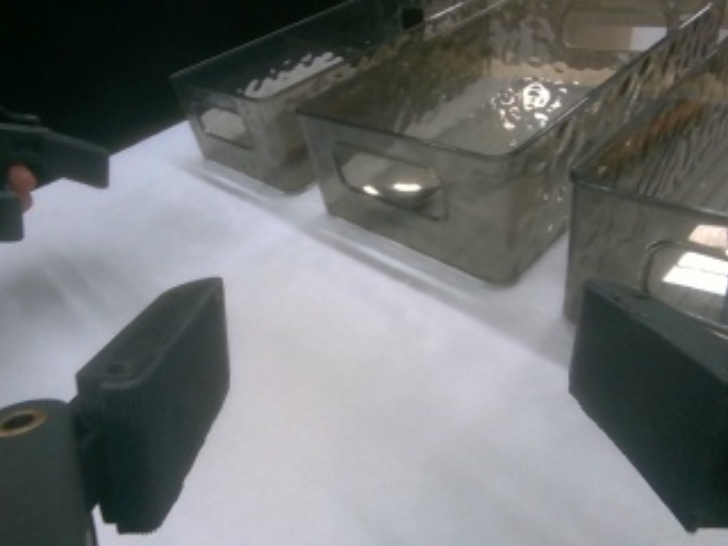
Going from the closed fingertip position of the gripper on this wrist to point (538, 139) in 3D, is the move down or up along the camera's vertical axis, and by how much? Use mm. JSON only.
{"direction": "up", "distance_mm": 66}

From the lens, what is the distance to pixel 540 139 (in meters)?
0.224

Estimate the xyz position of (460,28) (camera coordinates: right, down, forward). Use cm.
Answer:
(7.4, -18.9, 38.2)

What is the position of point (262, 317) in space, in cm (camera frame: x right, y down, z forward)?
(-5.7, 2.5, 27.7)

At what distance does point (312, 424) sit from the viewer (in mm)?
217

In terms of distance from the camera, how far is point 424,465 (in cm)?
19.3

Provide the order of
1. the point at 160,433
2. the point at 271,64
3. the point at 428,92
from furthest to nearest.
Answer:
the point at 271,64 → the point at 428,92 → the point at 160,433

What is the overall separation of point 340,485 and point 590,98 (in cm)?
21.2

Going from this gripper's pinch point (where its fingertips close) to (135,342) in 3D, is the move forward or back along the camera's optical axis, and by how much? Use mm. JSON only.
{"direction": "back", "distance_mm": 42}

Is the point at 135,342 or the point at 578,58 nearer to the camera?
the point at 135,342

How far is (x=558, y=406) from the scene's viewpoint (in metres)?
0.202

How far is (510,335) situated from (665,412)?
16.1 cm

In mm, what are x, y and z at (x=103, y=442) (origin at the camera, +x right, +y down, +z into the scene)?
(-33, 22, 62)

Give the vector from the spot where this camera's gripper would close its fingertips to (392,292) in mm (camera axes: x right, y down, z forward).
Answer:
(9, 4, 160)

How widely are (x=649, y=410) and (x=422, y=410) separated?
0.459 ft

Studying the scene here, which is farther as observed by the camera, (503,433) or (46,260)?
(46,260)

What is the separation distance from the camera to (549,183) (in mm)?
246

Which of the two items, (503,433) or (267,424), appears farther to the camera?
(267,424)

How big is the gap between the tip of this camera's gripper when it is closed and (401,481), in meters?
0.107

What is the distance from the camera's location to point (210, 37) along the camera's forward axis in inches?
42.55

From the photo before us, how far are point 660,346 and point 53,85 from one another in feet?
3.817

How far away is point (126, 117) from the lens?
1.045 m

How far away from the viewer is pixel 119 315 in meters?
0.302

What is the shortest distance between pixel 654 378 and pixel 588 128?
0.208 meters

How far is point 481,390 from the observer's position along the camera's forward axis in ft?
0.706

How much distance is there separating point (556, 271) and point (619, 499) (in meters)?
0.121

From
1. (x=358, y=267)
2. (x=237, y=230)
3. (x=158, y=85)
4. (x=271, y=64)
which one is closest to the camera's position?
(x=358, y=267)
